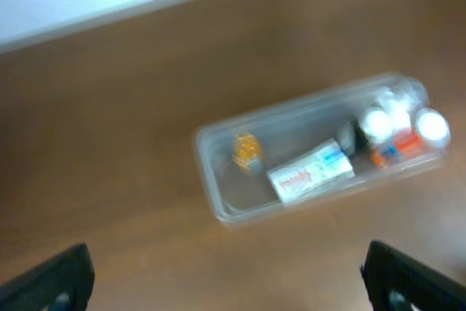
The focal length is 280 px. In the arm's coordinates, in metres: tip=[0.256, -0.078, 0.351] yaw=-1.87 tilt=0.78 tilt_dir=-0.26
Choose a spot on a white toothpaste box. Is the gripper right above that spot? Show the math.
White toothpaste box: at (322, 166)
Spot straight below the gripper: (239, 254)
Error right in the picture ≈ 0.132 m
Error up in the picture ≈ 0.133 m
Picture right, in the arm's axes = (cos(yaw), sin(yaw)) = (cos(-1.87), sin(-1.87)) = (-0.295, -0.956)
Picture up, in the arm's axes = (-sin(yaw), cos(yaw)) = (0.956, -0.295)
Move = error right · picture right + error up · picture up = 0.132 · (-0.295, -0.956) + 0.133 · (0.956, -0.295) = (0.088, -0.165) m
Target = tip + move = (0.256, -0.078) + (0.088, -0.165) = (0.344, -0.243) m
Length of the move = √(0.088² + (-0.165)²) = 0.187 m
Lined up (within 0.02 m)? 0.187 ≥ 0.02, so no
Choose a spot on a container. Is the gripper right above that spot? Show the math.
Container: at (295, 125)
Spot straight below the gripper: (239, 254)
Error right in the picture ≈ 0.087 m
Error up in the picture ≈ 0.188 m
Picture right, in the arm's axes = (cos(yaw), sin(yaw)) = (cos(-1.87), sin(-1.87)) = (-0.295, -0.956)
Picture up, in the arm's axes = (-sin(yaw), cos(yaw)) = (0.956, -0.295)
Move = error right · picture right + error up · picture up = 0.087 · (-0.295, -0.956) + 0.188 · (0.956, -0.295) = (0.154, -0.139) m
Target = tip + move = (0.256, -0.078) + (0.154, -0.139) = (0.410, -0.217) m
Length of the move = √(0.154² + (-0.139)²) = 0.207 m
Lined up (within 0.02 m)? 0.207 ≥ 0.02, so no
